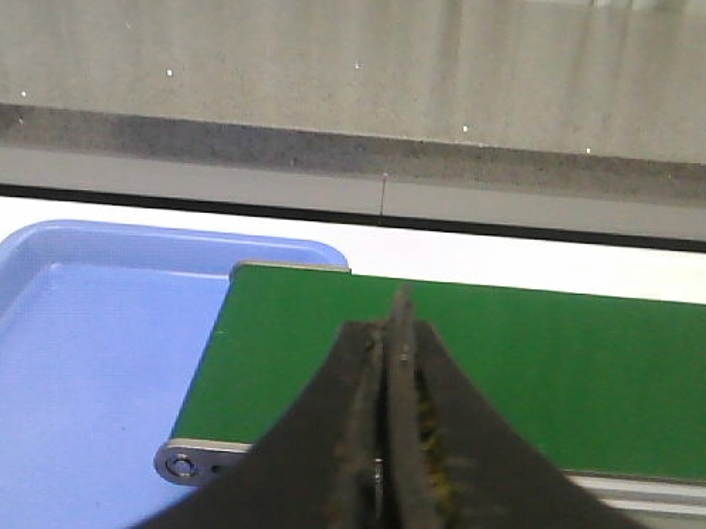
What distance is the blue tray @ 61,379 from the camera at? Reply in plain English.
18.5 in or so.

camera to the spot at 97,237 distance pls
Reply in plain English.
It's roughly 22.1 in from the lens.

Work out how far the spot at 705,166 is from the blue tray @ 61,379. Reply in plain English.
It's about 21.2 in.

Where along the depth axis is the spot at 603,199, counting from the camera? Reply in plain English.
Around 24.9 in.

